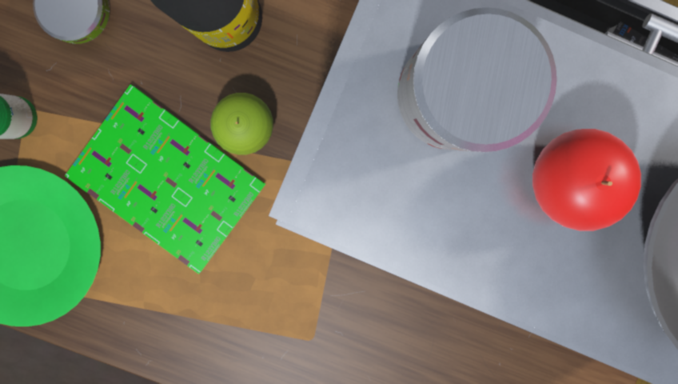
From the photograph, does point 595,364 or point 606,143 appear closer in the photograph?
point 606,143

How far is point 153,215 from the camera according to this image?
2.868 ft

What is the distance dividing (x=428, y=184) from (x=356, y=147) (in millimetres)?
55

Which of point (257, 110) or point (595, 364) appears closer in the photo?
point (257, 110)

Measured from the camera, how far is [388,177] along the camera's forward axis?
462 mm

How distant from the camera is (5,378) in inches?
51.12

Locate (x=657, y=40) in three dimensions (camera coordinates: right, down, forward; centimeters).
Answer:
(23.3, -11.1, 49.8)

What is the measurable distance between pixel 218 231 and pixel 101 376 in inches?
29.95

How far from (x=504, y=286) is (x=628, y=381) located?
1.775 feet

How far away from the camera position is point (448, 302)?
0.892m

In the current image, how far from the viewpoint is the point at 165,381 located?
90.0cm

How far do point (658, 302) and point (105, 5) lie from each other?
0.710 m

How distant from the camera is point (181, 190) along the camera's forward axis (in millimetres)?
872

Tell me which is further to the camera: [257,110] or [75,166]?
[75,166]

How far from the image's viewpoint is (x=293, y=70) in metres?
0.871

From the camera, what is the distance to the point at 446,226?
0.464m

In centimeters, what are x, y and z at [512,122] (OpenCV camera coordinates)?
(8.9, -3.5, 35.0)
